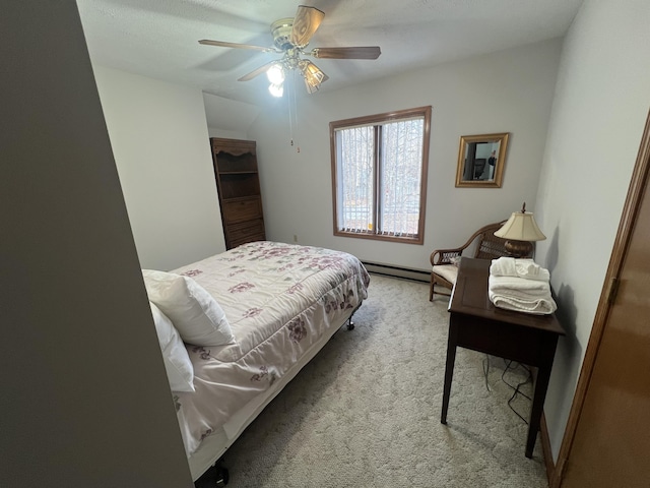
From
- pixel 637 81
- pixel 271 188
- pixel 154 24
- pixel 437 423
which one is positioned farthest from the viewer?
pixel 271 188

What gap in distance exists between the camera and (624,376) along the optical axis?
772 millimetres

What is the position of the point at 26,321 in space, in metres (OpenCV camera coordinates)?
(-0.48, 0.13, 0.41)

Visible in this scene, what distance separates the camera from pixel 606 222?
1002mm

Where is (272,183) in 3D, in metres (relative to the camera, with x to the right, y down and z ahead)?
(-0.87, -1.01, 4.23)

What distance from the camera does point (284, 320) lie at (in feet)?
5.00

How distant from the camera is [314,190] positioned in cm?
383

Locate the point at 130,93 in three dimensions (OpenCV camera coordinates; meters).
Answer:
(-1.97, -1.53, 2.56)

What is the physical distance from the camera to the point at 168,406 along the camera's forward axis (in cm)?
65

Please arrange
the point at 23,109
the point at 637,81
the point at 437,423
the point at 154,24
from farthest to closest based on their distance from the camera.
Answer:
the point at 154,24, the point at 437,423, the point at 637,81, the point at 23,109

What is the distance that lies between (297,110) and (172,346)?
346 centimetres

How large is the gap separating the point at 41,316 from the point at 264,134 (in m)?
4.10

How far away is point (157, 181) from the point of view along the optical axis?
2844 mm

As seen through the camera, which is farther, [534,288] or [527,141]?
[527,141]

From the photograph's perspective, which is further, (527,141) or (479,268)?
(527,141)

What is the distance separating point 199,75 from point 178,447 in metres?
3.23

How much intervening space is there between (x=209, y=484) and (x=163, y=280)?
1028 mm

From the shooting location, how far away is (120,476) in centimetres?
56

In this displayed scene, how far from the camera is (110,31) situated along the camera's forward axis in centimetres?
185

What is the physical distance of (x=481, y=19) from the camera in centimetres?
185

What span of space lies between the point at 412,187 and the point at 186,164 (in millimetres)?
2796

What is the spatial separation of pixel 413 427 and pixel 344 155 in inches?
120

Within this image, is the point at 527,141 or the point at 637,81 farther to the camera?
the point at 527,141
